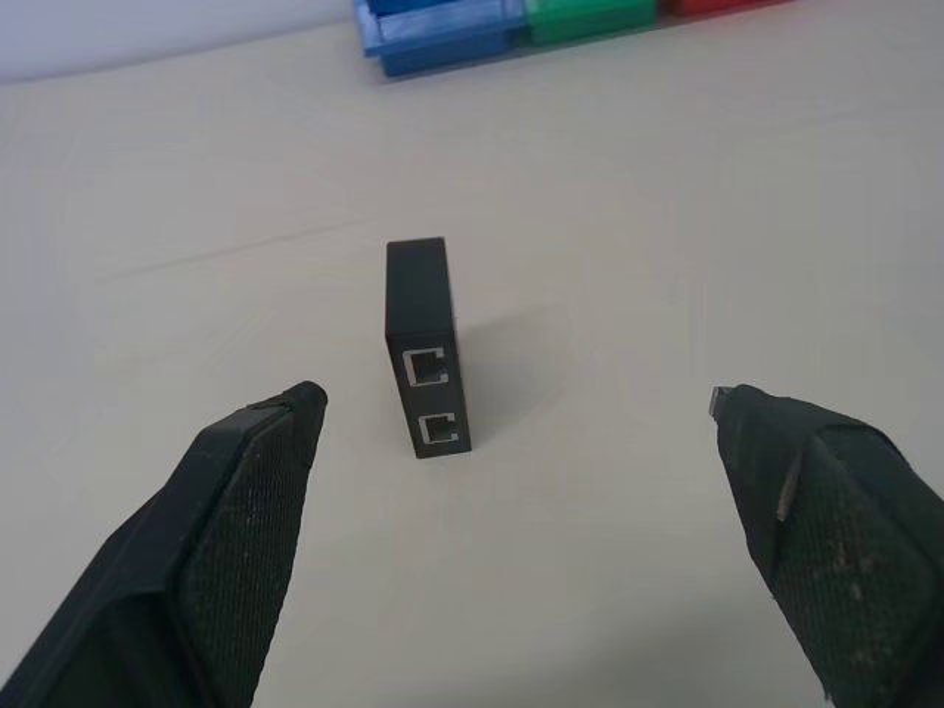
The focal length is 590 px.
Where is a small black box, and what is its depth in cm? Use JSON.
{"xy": [421, 325], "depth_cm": 16.0}
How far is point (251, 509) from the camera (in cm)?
7.1
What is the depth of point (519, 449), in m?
0.19
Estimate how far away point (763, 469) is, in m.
0.08
